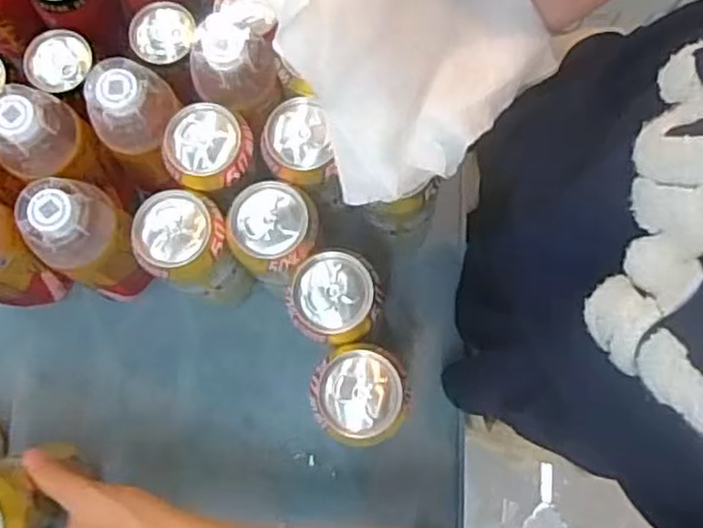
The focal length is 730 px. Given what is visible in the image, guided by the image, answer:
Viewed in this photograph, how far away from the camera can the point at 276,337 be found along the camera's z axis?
2.107ft

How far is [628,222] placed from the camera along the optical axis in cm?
37.9

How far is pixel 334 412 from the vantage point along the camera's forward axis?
467 millimetres

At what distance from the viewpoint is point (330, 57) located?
13.18 inches

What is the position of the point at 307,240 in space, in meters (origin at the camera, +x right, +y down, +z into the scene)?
(-0.031, -0.017, 0.500)

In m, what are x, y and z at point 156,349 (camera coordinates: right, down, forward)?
(-0.171, 0.074, 0.637)

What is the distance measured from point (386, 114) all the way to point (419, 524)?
0.391 meters

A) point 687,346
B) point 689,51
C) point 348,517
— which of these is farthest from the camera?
point 348,517

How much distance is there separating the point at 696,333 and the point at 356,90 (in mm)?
183

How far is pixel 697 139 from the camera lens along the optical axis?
313mm

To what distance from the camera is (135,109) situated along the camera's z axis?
1.622 feet

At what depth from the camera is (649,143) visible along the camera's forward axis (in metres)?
0.355

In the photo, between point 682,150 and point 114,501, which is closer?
point 682,150

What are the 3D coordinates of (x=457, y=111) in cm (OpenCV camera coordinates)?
(5.3, -7.7, 36.6)

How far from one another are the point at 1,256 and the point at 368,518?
14.15 inches

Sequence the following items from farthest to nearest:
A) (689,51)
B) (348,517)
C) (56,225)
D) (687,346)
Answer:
(348,517)
(56,225)
(689,51)
(687,346)

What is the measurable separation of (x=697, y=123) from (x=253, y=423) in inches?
17.41

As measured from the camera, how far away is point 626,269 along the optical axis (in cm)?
38.0

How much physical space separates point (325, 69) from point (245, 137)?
0.189 m

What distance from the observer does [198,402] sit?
2.088ft

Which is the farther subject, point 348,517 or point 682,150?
point 348,517

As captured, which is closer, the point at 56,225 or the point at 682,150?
the point at 682,150

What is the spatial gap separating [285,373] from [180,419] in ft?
0.326
